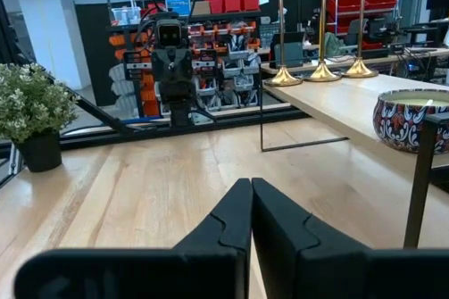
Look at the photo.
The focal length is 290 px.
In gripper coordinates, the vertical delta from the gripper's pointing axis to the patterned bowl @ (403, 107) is 0.8 cm up.
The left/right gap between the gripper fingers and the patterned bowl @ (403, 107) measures 11.3 cm to the right.
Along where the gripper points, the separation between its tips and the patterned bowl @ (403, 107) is 9.6 cm.
